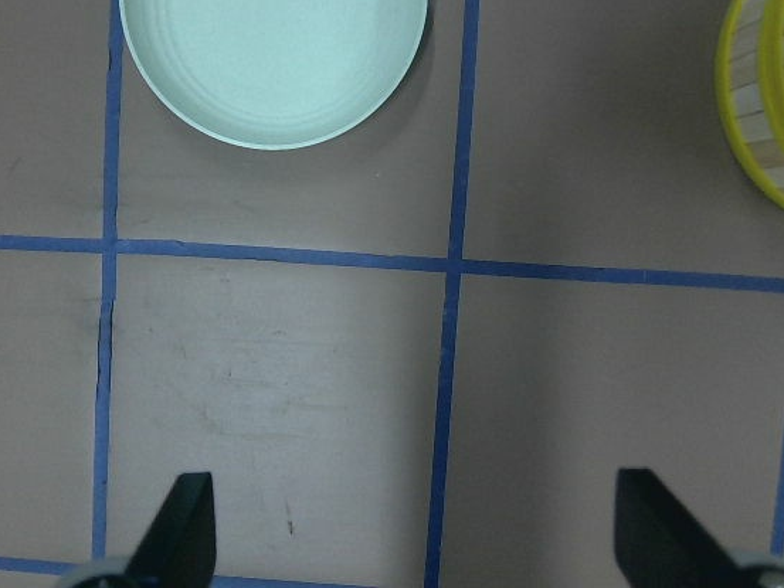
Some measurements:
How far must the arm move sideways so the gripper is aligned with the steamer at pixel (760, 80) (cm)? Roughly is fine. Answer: Close to 23cm right.
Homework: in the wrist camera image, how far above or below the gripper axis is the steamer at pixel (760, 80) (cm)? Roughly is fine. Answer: 13cm up in the wrist view.
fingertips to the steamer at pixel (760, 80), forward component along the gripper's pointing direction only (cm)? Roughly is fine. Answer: The steamer at pixel (760, 80): 24cm.
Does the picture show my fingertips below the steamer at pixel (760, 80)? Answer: Yes.
